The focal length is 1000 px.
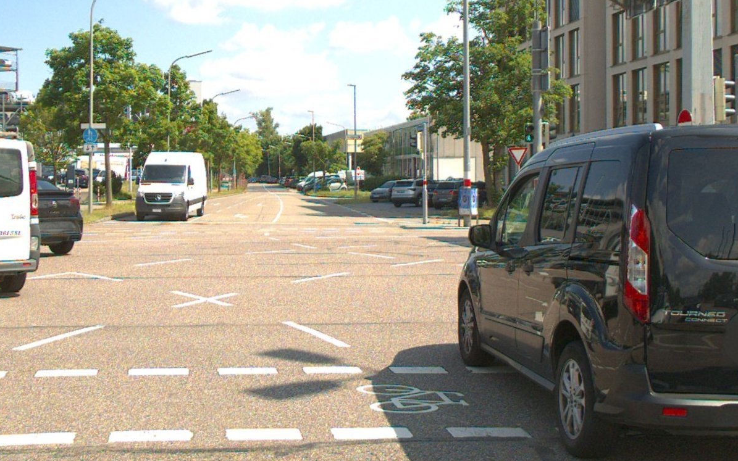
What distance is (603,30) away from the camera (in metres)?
65.9

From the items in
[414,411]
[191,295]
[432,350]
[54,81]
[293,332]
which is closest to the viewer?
[414,411]

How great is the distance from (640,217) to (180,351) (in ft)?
15.5

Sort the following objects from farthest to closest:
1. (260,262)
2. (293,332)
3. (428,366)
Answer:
1. (260,262)
2. (293,332)
3. (428,366)

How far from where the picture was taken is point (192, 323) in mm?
10400

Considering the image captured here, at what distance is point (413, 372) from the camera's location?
8110 mm

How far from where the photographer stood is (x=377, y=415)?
21.6 ft

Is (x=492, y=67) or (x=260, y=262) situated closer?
(x=260, y=262)

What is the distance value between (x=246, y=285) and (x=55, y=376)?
20.0 ft

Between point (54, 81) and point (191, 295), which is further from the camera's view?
point (54, 81)

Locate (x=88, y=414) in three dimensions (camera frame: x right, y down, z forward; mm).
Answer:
(-1866, 1165, 6550)

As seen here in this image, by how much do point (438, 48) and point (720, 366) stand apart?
134 ft

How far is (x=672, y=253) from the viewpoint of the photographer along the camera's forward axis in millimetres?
5087

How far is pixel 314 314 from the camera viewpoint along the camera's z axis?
1108cm

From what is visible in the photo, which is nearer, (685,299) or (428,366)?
(685,299)

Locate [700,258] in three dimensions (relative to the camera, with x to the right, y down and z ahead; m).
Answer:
(1.59, 0.12, 4.97)

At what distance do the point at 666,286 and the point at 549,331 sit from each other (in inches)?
57.2

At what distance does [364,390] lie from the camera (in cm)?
735

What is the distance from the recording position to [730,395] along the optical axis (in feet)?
16.0

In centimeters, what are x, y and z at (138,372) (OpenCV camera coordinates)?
(-183, 108, 785)

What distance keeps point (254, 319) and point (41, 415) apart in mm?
4331

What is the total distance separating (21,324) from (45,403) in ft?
11.5

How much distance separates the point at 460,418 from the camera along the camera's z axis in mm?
6695
